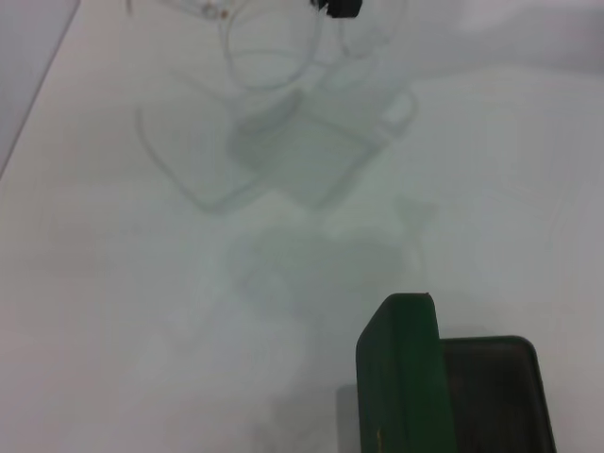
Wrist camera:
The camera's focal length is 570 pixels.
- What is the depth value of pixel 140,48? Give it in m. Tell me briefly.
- About 0.484 metres from the camera.
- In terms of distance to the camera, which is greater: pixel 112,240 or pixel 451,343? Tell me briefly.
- I think pixel 112,240.
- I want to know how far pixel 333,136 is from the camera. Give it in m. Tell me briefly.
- That's 0.393 metres.
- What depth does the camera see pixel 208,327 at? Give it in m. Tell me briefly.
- The depth is 0.339 metres.
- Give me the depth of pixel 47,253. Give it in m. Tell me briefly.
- Its depth is about 0.394 metres.
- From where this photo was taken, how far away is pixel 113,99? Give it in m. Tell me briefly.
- It's about 0.458 metres away.
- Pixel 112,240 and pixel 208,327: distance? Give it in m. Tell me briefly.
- 0.100 metres or so.
